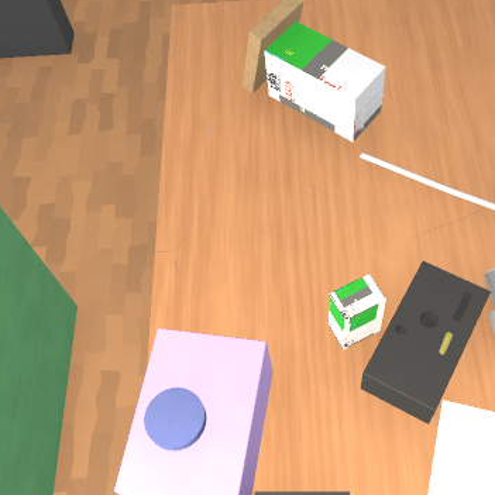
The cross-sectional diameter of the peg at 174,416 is 3.5 centimetres.
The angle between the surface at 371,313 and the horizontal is 89°.
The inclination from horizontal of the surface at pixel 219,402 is 0°.
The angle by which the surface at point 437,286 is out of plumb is 90°.
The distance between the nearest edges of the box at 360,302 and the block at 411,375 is 0.7 centimetres.
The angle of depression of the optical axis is 60°.
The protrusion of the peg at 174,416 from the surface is 0.8 centimetres.
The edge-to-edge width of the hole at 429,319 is 1.2 centimetres.
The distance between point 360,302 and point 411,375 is 5.6 centimetres.
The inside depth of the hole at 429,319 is 1.2 centimetres.
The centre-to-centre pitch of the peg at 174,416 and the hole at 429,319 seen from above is 17.3 centimetres.
